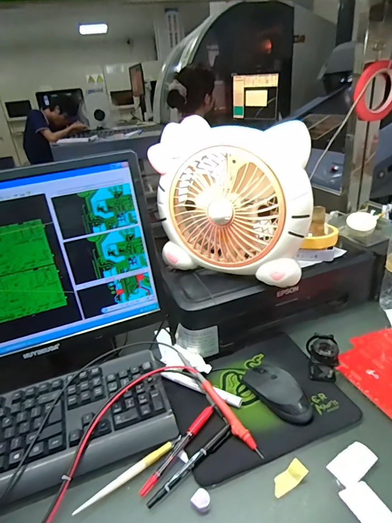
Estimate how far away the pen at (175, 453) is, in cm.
44.5
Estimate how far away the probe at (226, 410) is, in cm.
47.9
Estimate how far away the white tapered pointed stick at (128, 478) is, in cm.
42.2
